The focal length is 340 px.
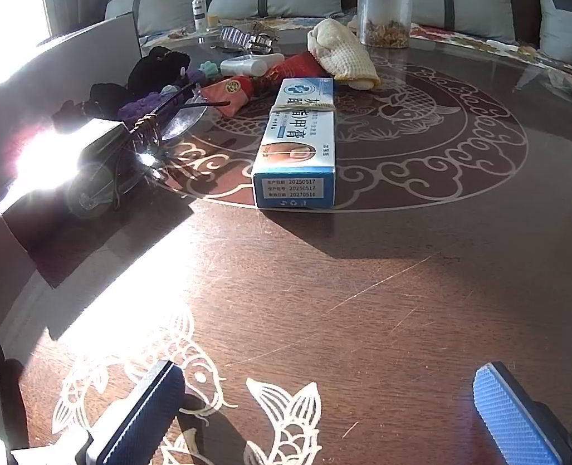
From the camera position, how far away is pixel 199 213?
182mm

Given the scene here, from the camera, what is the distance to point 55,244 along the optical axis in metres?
0.18

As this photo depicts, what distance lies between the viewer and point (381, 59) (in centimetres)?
39.0

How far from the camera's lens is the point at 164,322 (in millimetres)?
133

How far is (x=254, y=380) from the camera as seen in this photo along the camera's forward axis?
4.42 inches

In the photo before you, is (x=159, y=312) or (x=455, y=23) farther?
(x=455, y=23)

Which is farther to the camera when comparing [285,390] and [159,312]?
[159,312]

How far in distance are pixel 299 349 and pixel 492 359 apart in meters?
0.07

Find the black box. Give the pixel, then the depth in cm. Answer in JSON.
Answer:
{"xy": [98, 150], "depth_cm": 19.4}

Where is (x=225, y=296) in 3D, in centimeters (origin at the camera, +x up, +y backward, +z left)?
(-2.6, -14.0, 2.6)

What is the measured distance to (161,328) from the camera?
0.13 meters

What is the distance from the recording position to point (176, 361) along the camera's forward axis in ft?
0.39

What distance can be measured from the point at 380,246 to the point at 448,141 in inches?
4.92

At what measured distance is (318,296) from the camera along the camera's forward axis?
0.14 m

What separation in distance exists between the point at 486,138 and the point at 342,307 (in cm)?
19.3

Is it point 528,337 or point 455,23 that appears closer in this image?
point 528,337

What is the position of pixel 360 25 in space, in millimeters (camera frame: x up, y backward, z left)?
(322, -450, -102)

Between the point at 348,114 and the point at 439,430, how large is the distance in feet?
0.75
